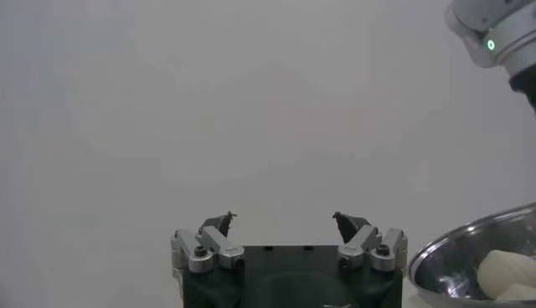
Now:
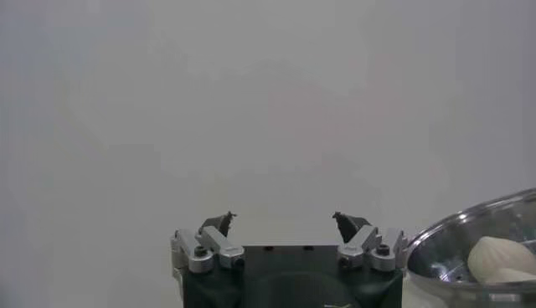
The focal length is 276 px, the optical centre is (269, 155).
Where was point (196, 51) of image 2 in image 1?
[201, 60]
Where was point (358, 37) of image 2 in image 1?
[363, 46]
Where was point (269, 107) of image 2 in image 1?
[273, 116]
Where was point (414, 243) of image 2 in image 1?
[421, 255]
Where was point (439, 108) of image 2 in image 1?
[444, 118]
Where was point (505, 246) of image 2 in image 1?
[516, 260]
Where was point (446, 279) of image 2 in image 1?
[454, 294]
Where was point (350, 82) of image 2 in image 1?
[355, 91]
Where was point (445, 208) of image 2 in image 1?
[452, 219]
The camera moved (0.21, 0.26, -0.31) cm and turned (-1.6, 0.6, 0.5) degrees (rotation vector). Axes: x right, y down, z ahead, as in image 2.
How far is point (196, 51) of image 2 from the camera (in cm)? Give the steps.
Same point in image 1: (201, 60)
Lens distortion: small
Without the rotation = (201, 60) rotated by (1.6, -0.6, -0.5) degrees = (196, 52)
Parallax in y = 52 - 51 = 1 px, too small to triangulate
Estimated depth ~ 64.1 cm
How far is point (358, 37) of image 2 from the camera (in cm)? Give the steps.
Same point in image 1: (363, 46)
Lens distortion: small
Without the rotation = (363, 46) rotated by (1.6, -0.6, -0.5) degrees = (360, 37)
Parallax in x = 360 - 358 = 2 px, too small to triangulate
Estimated depth ~ 68.4 cm
